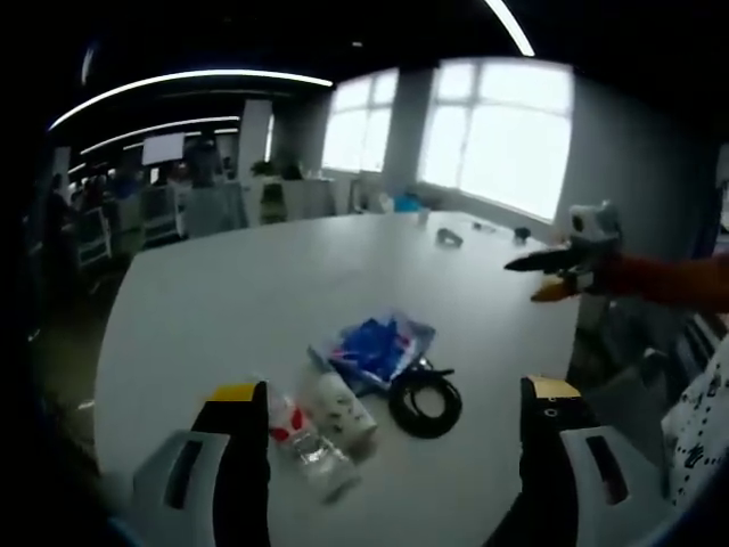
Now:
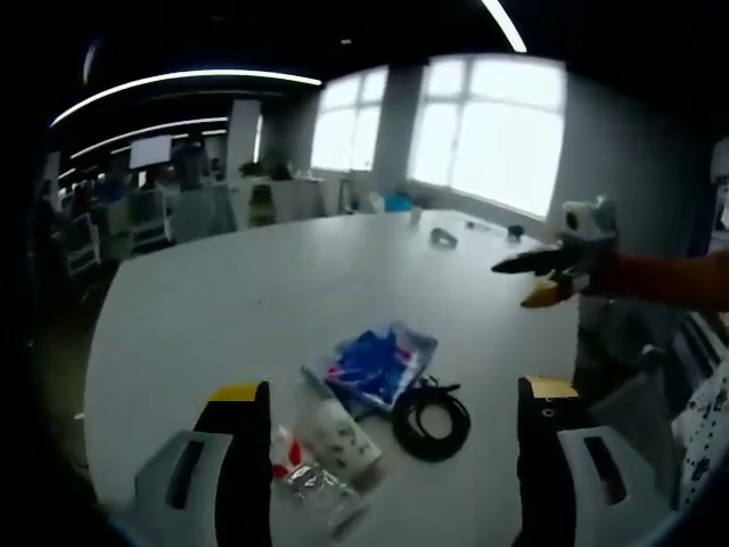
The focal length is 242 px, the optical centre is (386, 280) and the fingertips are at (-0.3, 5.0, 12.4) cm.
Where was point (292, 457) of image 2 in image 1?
[293, 422]
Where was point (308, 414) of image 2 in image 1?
[309, 384]
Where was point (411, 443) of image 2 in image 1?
[406, 421]
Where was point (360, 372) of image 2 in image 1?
[361, 353]
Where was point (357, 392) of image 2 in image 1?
[357, 371]
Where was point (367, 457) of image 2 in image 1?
[362, 425]
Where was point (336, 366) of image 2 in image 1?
[340, 348]
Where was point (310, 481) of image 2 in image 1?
[309, 445]
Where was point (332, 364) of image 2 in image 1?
[335, 346]
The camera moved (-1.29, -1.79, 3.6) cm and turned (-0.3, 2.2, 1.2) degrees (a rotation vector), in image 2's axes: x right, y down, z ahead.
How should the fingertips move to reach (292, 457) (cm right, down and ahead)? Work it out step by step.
Same point in image 1: (293, 422)
Lens distortion: too large to triangulate
Depth ≈ 17.2 cm
Right of the camera ≈ -9.1 cm
Down from the camera ≈ 16.9 cm
Offset = (right, down, depth) − fingertips = (-9.1, 16.9, 17.2) − (-0.3, 5.0, 12.4) = (-8.8, 11.9, 4.8) cm
Between the fingers? no
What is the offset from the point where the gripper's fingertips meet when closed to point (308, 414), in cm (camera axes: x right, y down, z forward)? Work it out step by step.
Same point in image 1: (309, 384)
Lens distortion: too large to triangulate
Depth ≈ 21.4 cm
Right of the camera ≈ -8.2 cm
Down from the camera ≈ 13.9 cm
Offset = (right, down, depth) − fingertips = (-8.2, 13.9, 21.4) − (-0.3, 5.0, 12.4) = (-7.9, 8.9, 9.0) cm
Between the fingers? no
